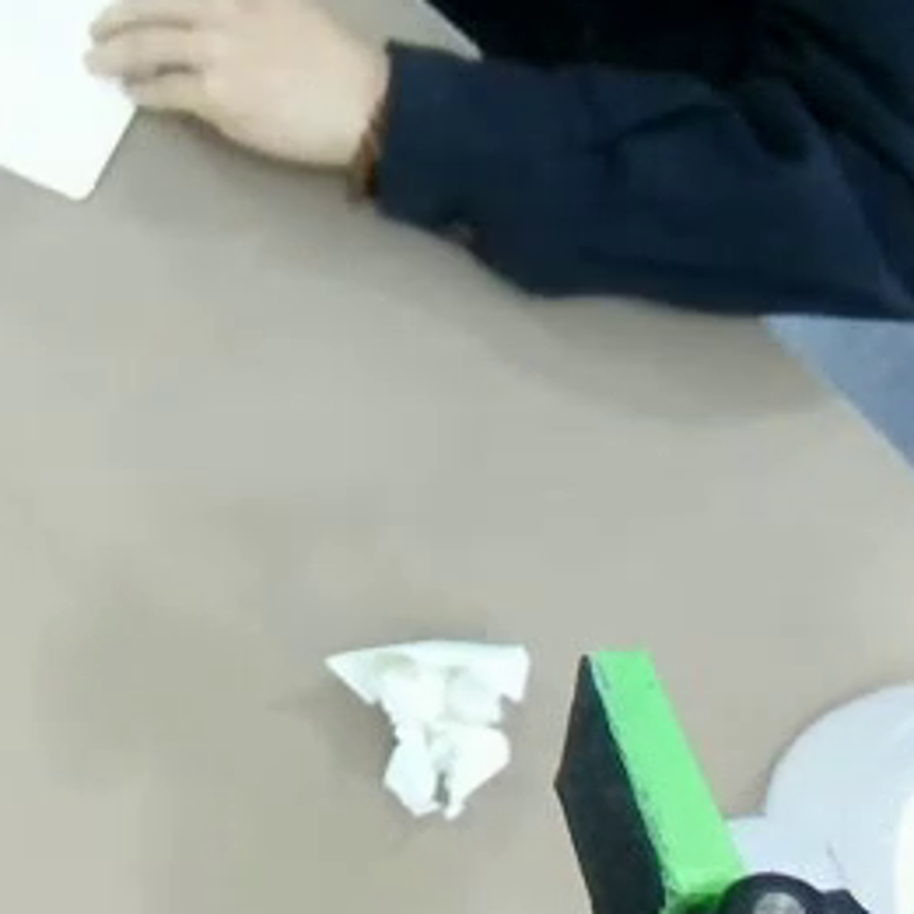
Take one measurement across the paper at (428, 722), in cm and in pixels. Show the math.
Actual size ≈ 7.3 cm
Opposite edges: (428, 642), (428, 814)
Apparent size = 814 − 642 = 172 px
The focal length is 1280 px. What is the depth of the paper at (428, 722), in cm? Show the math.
Distance = focal length × actual size ÷ apparent size = 1280 × 7.3 ÷ 172 = 54.3 cm
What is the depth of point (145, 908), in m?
0.500
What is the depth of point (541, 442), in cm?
54.5
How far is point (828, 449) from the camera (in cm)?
54.8
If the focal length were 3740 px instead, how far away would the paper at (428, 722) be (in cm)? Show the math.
Distance = focal length × actual size ÷ apparent size = 3740 × 7.3 ÷ 172 = 158.7 cm
